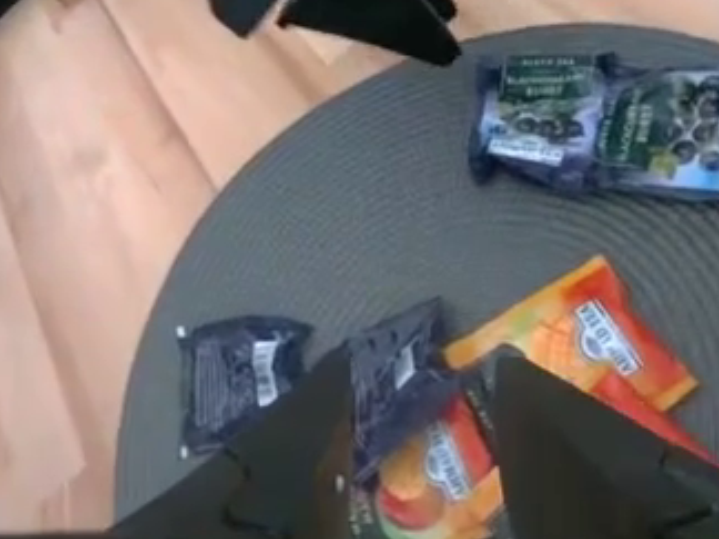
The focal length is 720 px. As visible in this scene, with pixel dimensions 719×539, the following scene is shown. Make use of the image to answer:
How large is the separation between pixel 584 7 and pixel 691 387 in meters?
0.19

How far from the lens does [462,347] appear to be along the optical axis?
30.5cm

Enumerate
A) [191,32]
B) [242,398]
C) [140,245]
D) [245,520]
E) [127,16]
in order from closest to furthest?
1. [245,520]
2. [242,398]
3. [140,245]
4. [191,32]
5. [127,16]

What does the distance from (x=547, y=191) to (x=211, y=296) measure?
7.09 inches

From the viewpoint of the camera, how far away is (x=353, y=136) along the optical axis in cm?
38.1

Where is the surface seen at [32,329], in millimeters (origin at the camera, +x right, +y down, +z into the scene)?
(-199, 36, 436)

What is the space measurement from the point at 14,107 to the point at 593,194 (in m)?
0.44

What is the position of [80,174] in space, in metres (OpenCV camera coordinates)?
(-0.184, -0.063, 0.472)

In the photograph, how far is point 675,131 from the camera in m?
0.30

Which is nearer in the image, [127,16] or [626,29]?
[626,29]

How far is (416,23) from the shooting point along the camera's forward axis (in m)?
0.29

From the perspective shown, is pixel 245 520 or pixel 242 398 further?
pixel 242 398

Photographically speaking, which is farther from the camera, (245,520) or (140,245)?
(140,245)

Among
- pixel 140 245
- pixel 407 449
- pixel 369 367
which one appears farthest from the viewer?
pixel 140 245

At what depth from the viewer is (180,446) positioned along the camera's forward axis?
1.164ft

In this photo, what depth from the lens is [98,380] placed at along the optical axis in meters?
0.40

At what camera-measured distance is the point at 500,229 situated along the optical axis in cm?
32.4

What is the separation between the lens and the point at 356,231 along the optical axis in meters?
0.36

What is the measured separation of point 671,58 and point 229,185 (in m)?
0.23

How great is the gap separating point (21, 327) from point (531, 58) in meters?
0.34

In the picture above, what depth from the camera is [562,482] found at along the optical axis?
0.264 ft

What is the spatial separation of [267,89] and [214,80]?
0.04m

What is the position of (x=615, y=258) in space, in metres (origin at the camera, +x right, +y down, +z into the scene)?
(0.106, -0.005, 0.296)
